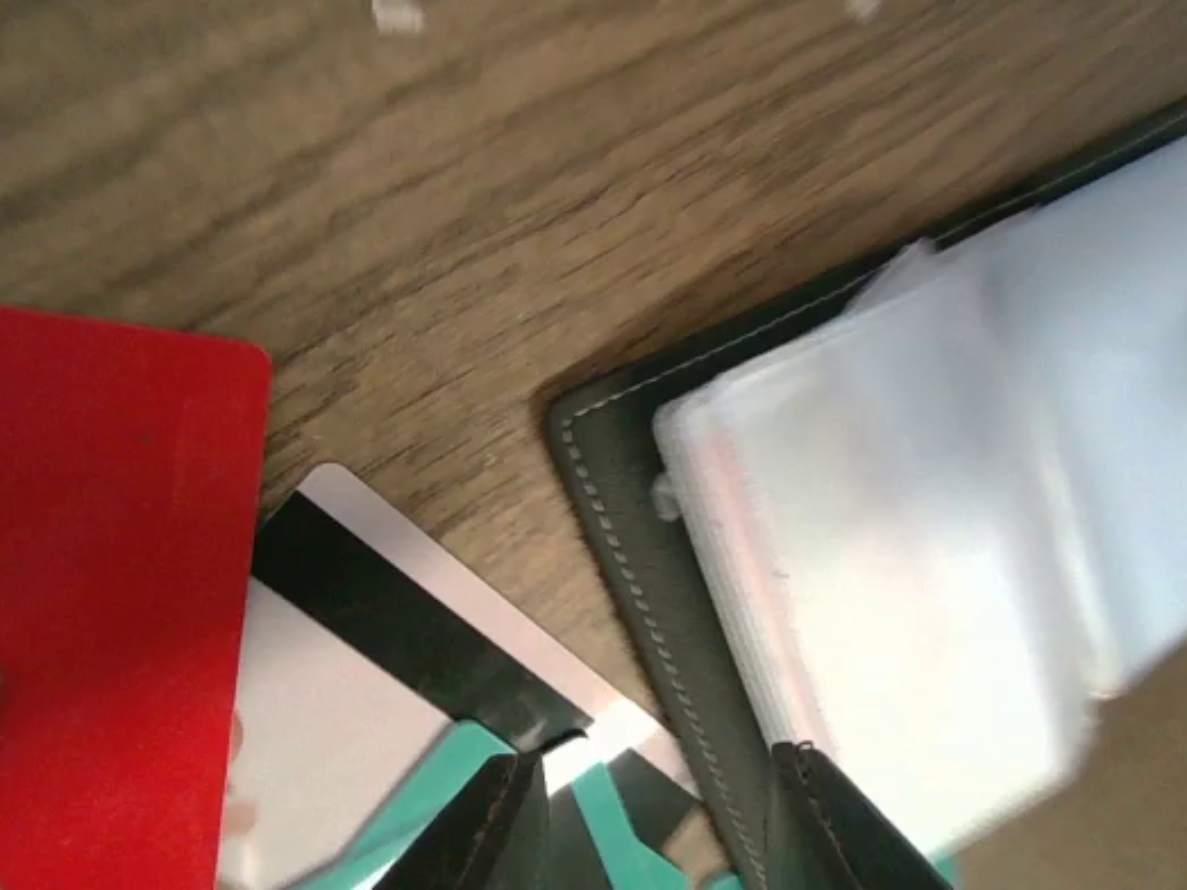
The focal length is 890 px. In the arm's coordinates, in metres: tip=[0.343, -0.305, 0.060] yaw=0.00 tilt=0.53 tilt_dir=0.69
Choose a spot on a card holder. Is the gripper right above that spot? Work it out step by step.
Card holder: pixel (602, 421)
Spot straight below the gripper: (535, 675)
Gap right in the image ≈ 0.009 m
Gap up in the image ≈ 0.040 m
Image right, in the arm's axes = (cos(yaw), sin(yaw)) = (cos(0.00), sin(0.00)) = (1.000, 0.000)
Image up, in the arm's axes = (-sin(yaw), cos(yaw)) = (0.000, 1.000)
Move = gap right × image right + gap up × image up = 0.009 × (1.000, 0.000) + 0.040 × (0.000, 1.000) = (0.009, 0.040) m
New position = tip + move = (0.343, -0.305) + (0.009, 0.040) = (0.352, -0.265) m
Distance to move = √(0.009² + 0.040²) = 0.041 m
Lined up (within 0.02 m)? 0.041 ≥ 0.02, so no
